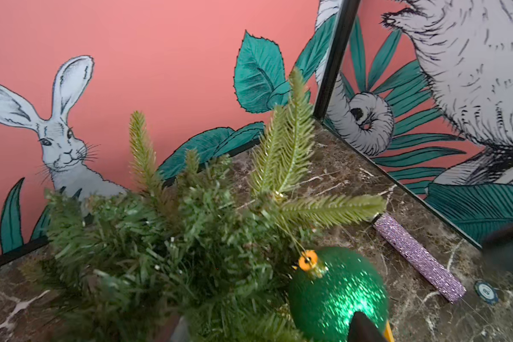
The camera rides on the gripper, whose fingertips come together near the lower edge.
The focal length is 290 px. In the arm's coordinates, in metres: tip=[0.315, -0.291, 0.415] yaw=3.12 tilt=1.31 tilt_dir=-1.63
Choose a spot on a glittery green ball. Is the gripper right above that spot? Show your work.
Glittery green ball: at (340, 288)
Where the gripper would land: below the image
Error right in the image ≈ 0.046 m
Error up in the image ≈ 0.037 m
Image right, in the arm's axes = (cos(yaw), sin(yaw)) = (cos(3.12), sin(3.12)) = (-1.000, 0.022)
Image up, in the arm's axes = (-sin(yaw), cos(yaw)) = (-0.022, -1.000)
Move = error right × image right + error up × image up = 0.046 × (-1.000, 0.022) + 0.037 × (-0.022, -1.000) = (-0.047, -0.036) m
Goal = tip + move = (0.315, -0.291) + (-0.047, -0.036) = (0.268, -0.327) m
Length of the move = √((-0.047)² + (-0.036)²) = 0.059 m
Lined up (within 0.02 m)? 0.059 ≥ 0.02, so no
